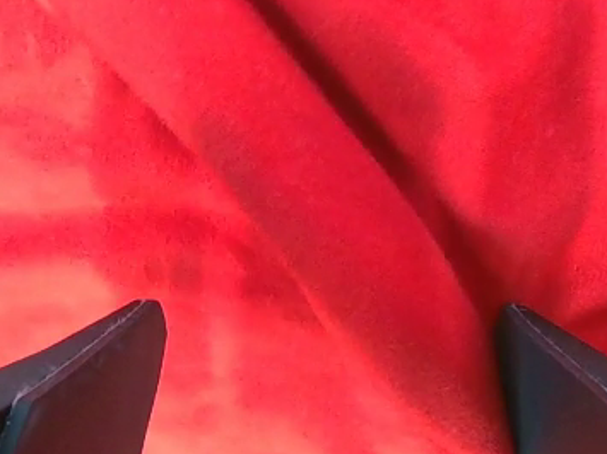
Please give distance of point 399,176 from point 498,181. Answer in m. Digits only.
0.020

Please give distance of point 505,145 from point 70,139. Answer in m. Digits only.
0.093

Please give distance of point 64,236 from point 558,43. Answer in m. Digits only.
0.115

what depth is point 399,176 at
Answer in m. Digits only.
0.138

